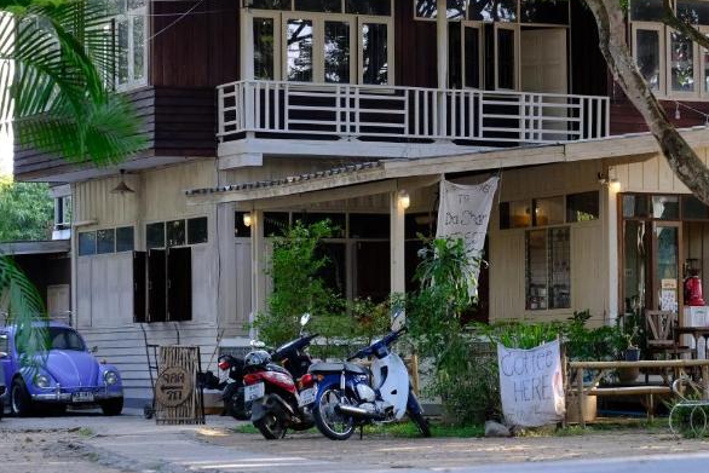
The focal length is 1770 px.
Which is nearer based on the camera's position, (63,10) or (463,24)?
(63,10)

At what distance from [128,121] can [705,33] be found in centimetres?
1812

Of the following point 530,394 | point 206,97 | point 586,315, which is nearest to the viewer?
point 530,394

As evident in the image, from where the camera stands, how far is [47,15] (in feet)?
39.7

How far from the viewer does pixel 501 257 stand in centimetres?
2588

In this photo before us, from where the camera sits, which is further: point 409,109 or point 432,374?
point 409,109

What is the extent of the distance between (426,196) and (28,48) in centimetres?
1491

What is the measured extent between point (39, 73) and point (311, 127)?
48.2ft

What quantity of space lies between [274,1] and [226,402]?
1018cm

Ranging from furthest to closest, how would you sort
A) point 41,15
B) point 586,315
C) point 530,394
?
point 586,315
point 530,394
point 41,15

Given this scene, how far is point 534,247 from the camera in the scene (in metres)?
25.1

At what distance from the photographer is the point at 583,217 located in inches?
943

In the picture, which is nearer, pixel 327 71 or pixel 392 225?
pixel 392 225

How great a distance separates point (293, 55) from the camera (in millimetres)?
26929

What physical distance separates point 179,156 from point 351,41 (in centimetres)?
324

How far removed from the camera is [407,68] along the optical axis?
27559 millimetres

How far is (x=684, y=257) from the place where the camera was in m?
24.8

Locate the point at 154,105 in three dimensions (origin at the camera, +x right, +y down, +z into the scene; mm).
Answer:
(-2934, -1918, 26146)

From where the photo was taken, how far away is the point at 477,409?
1845 cm

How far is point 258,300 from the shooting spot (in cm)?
2627

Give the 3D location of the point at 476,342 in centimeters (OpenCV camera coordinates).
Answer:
(129, 113, 1875)

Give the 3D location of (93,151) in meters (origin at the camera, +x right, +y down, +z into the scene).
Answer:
(-1.81, -0.59, 12.44)

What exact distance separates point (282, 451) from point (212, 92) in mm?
11600
